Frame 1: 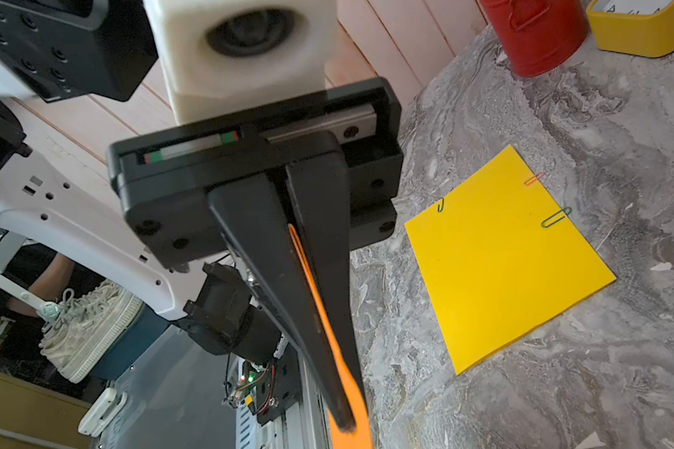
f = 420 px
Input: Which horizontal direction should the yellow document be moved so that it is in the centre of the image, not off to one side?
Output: left
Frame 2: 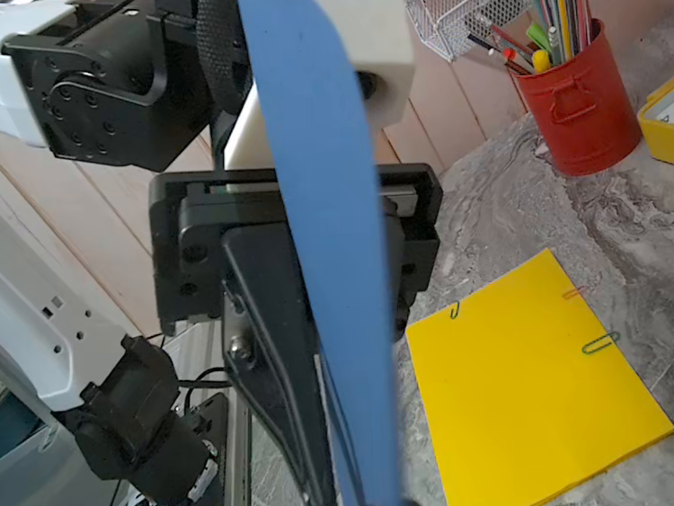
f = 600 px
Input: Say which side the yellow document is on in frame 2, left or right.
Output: right
